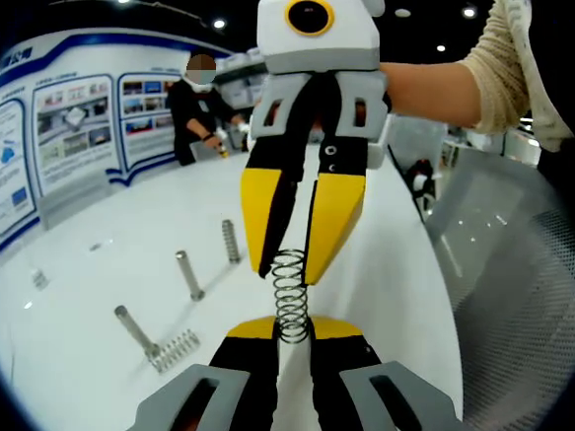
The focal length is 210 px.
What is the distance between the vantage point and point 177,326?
165mm

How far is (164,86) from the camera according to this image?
72.14 inches

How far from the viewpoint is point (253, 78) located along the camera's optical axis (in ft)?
9.216

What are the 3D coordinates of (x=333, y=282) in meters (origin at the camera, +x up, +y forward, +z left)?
(-0.074, 0.218, -0.051)

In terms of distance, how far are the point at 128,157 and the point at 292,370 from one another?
2378 millimetres

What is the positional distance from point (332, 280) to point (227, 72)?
3.008 meters

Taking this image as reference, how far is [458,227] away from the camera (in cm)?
25.4

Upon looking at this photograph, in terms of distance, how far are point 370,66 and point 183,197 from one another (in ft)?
1.882

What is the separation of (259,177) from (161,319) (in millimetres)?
190

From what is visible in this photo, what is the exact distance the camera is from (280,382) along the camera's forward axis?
118mm

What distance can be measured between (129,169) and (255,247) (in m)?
2.359

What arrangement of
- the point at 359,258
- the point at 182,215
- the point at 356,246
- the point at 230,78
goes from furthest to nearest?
the point at 230,78 → the point at 182,215 → the point at 356,246 → the point at 359,258

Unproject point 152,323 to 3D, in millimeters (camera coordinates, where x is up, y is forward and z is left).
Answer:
(-112, 163, 141)

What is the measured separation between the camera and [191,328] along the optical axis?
0.164 metres

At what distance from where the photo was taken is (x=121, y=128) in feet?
4.932

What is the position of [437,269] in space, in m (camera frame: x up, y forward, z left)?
(-0.068, 0.208, -0.189)

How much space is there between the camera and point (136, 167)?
1.780 metres

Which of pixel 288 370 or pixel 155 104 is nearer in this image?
pixel 288 370

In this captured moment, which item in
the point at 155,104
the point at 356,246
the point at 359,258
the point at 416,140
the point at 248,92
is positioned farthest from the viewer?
the point at 248,92

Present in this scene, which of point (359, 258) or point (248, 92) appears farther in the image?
point (248, 92)

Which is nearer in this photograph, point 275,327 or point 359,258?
point 275,327

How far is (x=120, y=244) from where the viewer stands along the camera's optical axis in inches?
12.52

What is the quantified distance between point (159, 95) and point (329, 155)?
2684 millimetres
